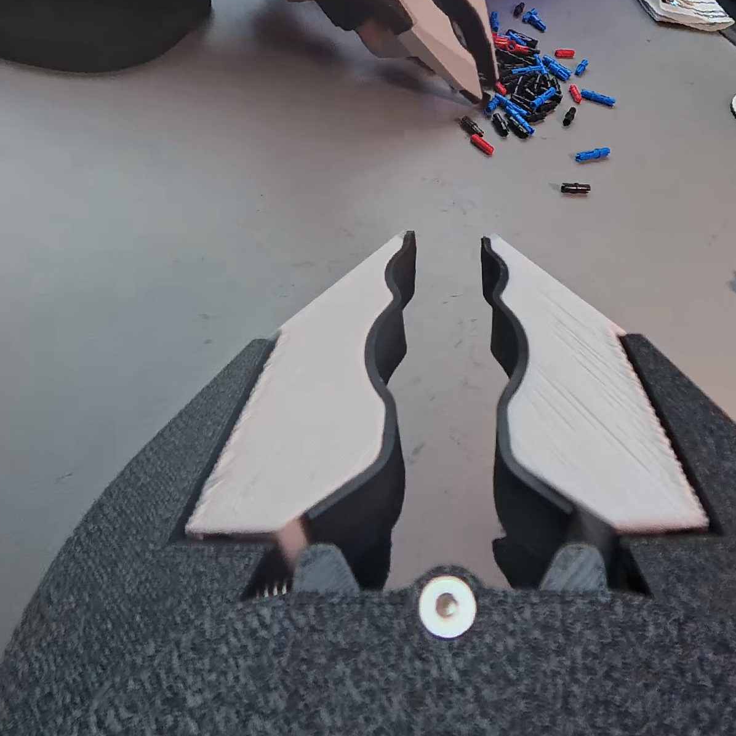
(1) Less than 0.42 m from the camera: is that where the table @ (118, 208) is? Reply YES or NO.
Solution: YES
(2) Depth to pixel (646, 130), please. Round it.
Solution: 28 cm
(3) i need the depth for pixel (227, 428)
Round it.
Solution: 8 cm
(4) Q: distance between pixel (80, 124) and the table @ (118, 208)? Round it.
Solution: 6 cm
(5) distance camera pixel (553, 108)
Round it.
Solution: 28 cm
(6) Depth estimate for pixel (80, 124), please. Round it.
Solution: 24 cm
